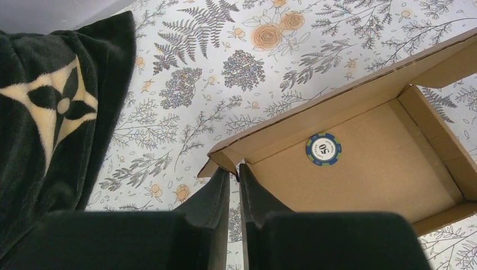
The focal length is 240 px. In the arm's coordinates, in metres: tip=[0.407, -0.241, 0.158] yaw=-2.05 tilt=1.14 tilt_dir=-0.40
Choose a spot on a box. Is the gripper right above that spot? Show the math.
Box: pixel (403, 171)
Where the gripper would land: (257, 184)
Error right in the image ≈ 0.163 m
Error up in the image ≈ 0.012 m
Image right, in the arm's axes = (cos(yaw), sin(yaw)) = (cos(-2.05), sin(-2.05)) = (-0.461, -0.887)
Image up, in the arm's axes = (-sin(yaw), cos(yaw)) = (0.887, -0.461)
Move = error right · image right + error up · image up = 0.163 · (-0.461, -0.887) + 0.012 · (0.887, -0.461) = (-0.064, -0.150) m
New position = tip + move = (0.407, -0.241) + (-0.064, -0.150) = (0.343, -0.391) m
Distance to move = √((-0.064)² + (-0.150)²) = 0.163 m
Lined up (within 0.02 m)? 0.163 ≥ 0.02, so no
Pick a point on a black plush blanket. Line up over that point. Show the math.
Black plush blanket: pixel (67, 67)
Where the gripper would land: (257, 184)
Error right in the image ≈ -0.254 m
Error up in the image ≈ 0.153 m
Image right, in the arm's axes = (cos(yaw), sin(yaw)) = (cos(-2.05), sin(-2.05)) = (-0.461, -0.887)
Image up, in the arm's axes = (-sin(yaw), cos(yaw)) = (0.887, -0.461)
Move = error right · image right + error up · image up = -0.254 · (-0.461, -0.887) + 0.153 · (0.887, -0.461) = (0.253, 0.155) m
New position = tip + move = (0.407, -0.241) + (0.253, 0.155) = (0.660, -0.086) m
Distance to move = √(0.253² + 0.155²) = 0.297 m
Lined up to begin with (within 0.02 m)? 0.297 ≥ 0.02, so no
